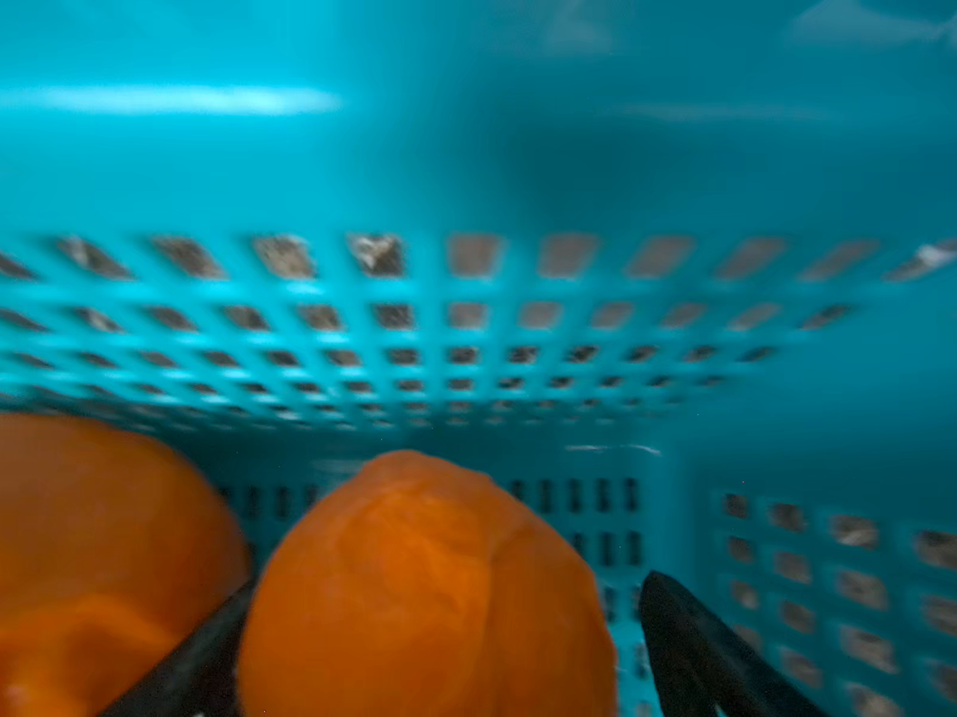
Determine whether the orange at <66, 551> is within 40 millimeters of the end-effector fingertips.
No
